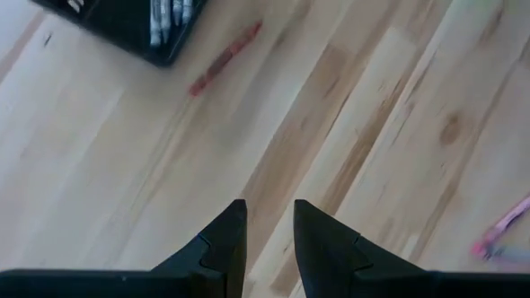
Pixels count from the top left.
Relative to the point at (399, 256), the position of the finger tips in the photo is higher.
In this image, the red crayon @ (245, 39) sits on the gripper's left.
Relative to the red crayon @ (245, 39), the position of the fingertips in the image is lower.
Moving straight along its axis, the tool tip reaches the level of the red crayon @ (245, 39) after 194 millimetres.
